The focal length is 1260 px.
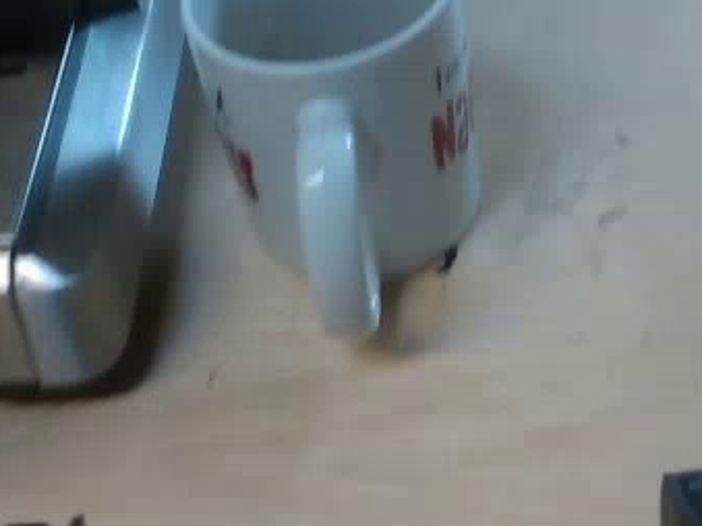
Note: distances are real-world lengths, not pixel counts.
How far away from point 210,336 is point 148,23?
112mm

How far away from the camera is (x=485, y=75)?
1.542ft

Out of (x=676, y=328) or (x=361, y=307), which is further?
(x=676, y=328)

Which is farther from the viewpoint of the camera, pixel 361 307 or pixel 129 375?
pixel 129 375

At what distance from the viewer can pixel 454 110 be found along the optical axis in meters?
0.378

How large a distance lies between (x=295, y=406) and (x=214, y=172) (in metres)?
0.110

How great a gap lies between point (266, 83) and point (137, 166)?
7.7cm

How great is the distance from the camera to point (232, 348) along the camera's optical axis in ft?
1.322

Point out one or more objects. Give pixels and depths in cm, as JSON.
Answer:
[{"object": "mug", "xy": [336, 96], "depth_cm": 34.7}]

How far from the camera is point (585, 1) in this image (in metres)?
0.489

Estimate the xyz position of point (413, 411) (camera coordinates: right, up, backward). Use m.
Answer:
(0.019, -0.044, -0.377)

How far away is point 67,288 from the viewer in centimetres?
36.3

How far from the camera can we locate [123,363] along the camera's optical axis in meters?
0.405

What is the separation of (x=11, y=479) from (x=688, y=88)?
26.4 centimetres

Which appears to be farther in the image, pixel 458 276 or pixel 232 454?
pixel 458 276

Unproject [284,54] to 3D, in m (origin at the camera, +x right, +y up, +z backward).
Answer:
(-0.022, 0.069, -0.421)

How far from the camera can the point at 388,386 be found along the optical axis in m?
0.384

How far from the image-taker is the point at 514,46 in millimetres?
478
